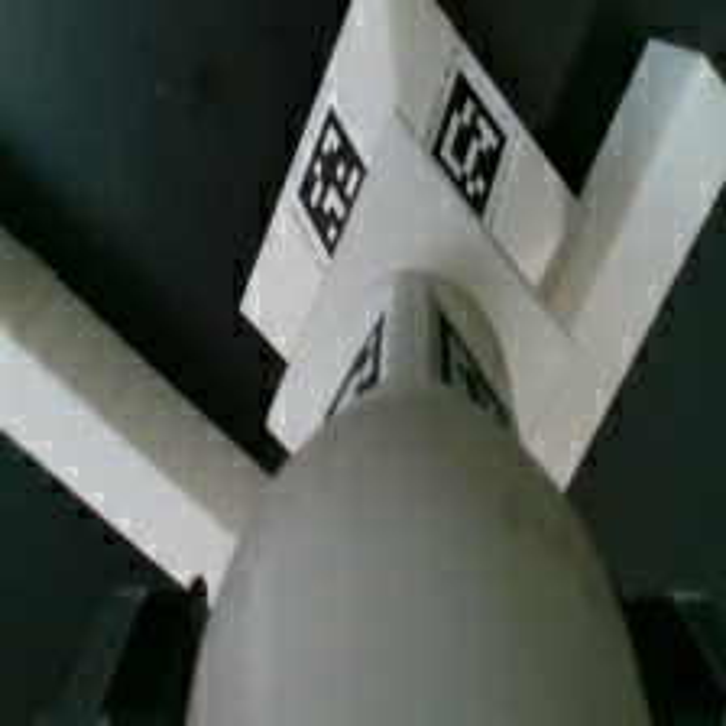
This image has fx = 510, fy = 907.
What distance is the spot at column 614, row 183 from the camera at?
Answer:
approximately 16.4 centimetres
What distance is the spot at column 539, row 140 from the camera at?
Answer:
approximately 17.8 centimetres
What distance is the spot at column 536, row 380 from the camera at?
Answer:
approximately 13.0 centimetres
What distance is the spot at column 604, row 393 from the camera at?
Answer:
approximately 16.7 centimetres
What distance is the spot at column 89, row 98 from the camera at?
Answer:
approximately 17.6 centimetres
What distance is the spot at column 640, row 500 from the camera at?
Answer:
approximately 21.3 centimetres
